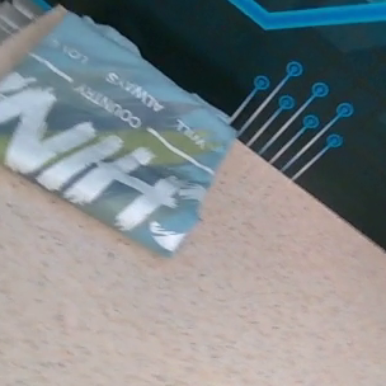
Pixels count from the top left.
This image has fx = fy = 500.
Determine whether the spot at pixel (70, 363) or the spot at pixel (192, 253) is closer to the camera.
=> the spot at pixel (70, 363)
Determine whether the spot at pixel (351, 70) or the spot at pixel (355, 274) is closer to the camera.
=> the spot at pixel (351, 70)
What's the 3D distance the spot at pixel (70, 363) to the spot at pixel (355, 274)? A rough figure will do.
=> I get 15 inches.
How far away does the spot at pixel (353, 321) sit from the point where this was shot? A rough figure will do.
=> Looks like 22 inches.
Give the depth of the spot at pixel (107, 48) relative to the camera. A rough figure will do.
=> It's 22 inches away.
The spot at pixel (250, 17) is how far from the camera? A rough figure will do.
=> 21 inches, roughly.
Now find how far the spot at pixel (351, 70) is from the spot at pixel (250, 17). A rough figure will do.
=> About 5 inches apart.
